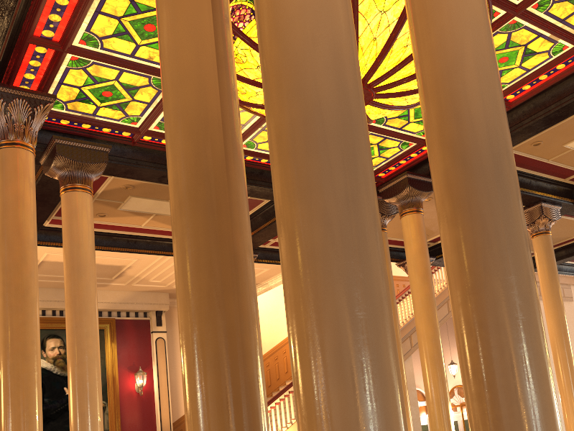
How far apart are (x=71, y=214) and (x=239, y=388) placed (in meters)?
5.55

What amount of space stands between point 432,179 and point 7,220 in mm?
4822

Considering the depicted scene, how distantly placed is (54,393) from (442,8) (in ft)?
45.1

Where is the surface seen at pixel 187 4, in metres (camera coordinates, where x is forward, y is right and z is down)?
(3.06, -0.45, -0.93)

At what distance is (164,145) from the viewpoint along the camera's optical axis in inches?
338

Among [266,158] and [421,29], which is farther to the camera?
[266,158]

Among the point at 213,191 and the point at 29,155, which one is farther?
the point at 29,155

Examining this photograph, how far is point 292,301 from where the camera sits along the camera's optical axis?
197 centimetres

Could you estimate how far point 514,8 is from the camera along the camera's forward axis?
6634 mm

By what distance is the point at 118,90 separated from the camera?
734cm

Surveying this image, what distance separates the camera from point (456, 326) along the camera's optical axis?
247 centimetres

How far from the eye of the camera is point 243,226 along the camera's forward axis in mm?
2784

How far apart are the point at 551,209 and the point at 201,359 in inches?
411

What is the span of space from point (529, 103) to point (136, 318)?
36.1 ft

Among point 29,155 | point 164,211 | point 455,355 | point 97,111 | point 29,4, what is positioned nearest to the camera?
point 29,4

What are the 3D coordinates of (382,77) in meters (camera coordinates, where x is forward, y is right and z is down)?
(6.54, 0.95, -1.36)

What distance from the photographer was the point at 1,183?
20.9ft

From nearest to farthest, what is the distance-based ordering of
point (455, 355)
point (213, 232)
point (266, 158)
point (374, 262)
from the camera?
point (374, 262) → point (213, 232) → point (266, 158) → point (455, 355)

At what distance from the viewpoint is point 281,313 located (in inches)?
737

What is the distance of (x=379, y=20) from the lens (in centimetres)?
598

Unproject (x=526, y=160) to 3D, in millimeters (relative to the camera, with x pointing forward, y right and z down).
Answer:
(10342, 3913, -901)

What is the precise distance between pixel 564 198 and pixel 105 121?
323 inches

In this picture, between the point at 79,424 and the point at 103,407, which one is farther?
the point at 103,407
